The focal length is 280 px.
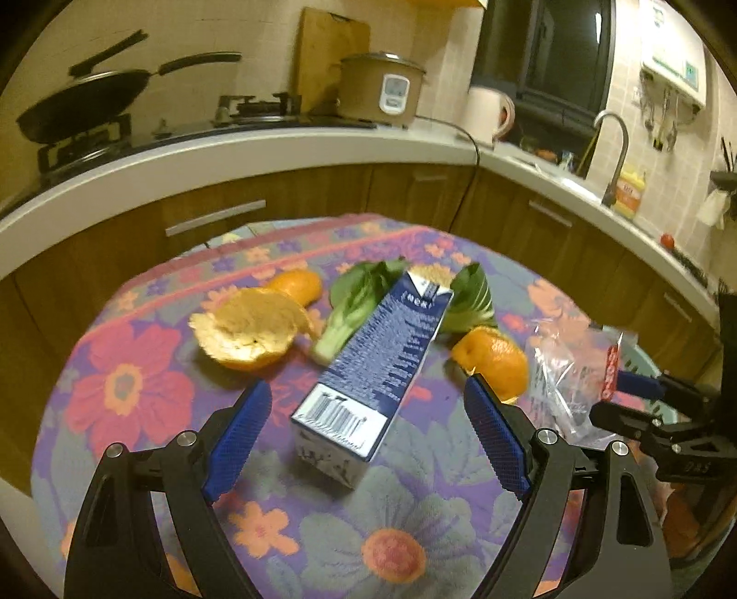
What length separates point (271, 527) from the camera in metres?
0.109

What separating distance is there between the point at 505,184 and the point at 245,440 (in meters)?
0.874

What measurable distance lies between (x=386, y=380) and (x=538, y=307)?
9.86 inches

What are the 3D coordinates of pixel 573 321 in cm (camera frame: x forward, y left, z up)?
(28.1, -25.0, -2.0)

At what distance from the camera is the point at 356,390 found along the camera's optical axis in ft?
0.399

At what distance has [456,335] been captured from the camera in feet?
0.780

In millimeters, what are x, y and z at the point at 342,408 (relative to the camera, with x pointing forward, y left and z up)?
(114, 11, -43)

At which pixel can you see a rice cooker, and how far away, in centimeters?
(383, 90), 63.2 centimeters

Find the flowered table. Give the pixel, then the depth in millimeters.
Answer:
(138, 383), 152 millimeters

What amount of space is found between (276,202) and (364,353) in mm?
322

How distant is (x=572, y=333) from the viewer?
10.40 inches

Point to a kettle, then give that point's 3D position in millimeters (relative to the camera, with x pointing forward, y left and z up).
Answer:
(488, 113), at (783, -431, 692)

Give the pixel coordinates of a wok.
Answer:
[78, 102]

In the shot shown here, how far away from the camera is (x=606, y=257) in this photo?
576 millimetres

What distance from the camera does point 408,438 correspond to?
0.163 m

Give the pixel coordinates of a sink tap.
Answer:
(623, 149)

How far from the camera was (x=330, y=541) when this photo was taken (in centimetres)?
10.9

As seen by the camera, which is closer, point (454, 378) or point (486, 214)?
point (454, 378)

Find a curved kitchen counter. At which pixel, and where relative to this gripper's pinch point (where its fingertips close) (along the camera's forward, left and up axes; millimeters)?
(231, 152), offset (145, 166, 219)

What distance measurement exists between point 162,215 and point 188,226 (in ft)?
0.127

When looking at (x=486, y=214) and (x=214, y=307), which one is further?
(x=486, y=214)

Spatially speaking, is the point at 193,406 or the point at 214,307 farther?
the point at 214,307

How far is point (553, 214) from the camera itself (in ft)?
2.128
